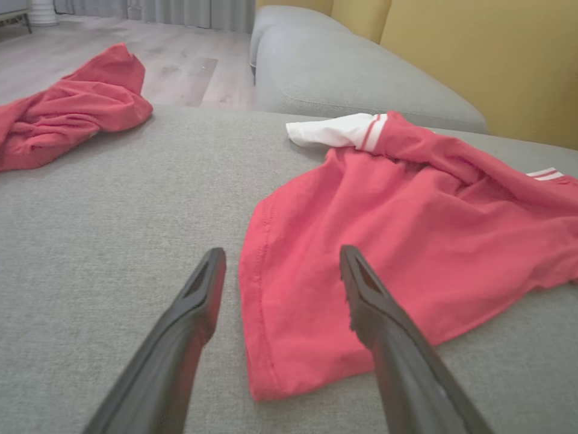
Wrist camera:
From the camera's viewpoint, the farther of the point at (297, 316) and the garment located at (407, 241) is the garment located at (407, 241).
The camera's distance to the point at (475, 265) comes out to 230 millimeters.
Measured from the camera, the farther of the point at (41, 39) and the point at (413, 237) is the point at (41, 39).
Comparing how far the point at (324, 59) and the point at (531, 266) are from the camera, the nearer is the point at (531, 266).
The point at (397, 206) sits 241 millimeters from the camera.
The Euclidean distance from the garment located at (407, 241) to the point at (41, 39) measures 2990 millimeters.
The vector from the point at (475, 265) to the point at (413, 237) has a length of 55 millimeters.
